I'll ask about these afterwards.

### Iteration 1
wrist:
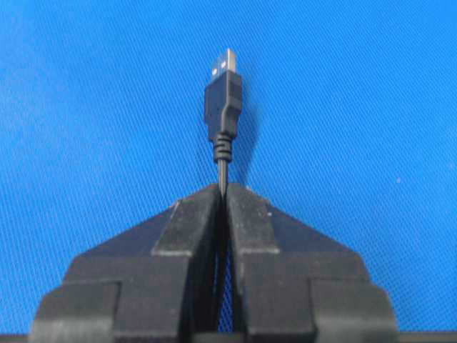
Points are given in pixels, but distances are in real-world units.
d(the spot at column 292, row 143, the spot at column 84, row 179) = 7.1 cm.
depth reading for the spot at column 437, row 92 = 16.7 cm.
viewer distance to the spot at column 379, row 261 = 14.4 cm.

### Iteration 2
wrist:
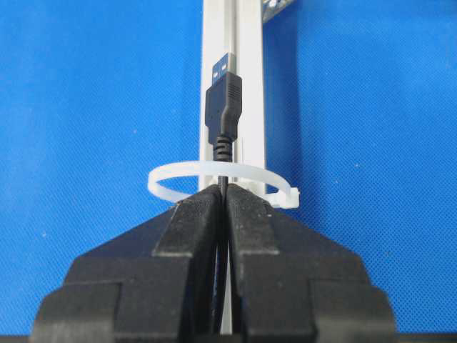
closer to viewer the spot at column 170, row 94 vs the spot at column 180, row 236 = The spot at column 180, row 236.
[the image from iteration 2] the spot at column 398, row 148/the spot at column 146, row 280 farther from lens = The spot at column 398, row 148.
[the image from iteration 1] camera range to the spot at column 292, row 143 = 15.9 cm.

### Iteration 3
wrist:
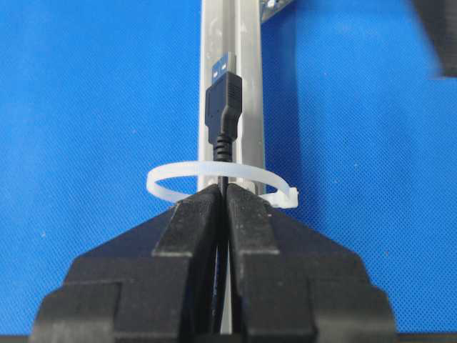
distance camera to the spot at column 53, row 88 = 25.2 cm.
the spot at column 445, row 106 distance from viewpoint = 23.7 cm.
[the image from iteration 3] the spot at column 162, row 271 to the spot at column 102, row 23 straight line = 22.6 cm.
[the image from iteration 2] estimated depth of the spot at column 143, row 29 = 26.7 cm.
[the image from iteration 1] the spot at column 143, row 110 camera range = 16.6 cm.
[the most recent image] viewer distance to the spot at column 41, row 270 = 21.0 cm.
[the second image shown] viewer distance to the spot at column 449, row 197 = 21.9 cm.
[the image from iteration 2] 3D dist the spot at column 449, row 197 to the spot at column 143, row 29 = 18.6 cm.
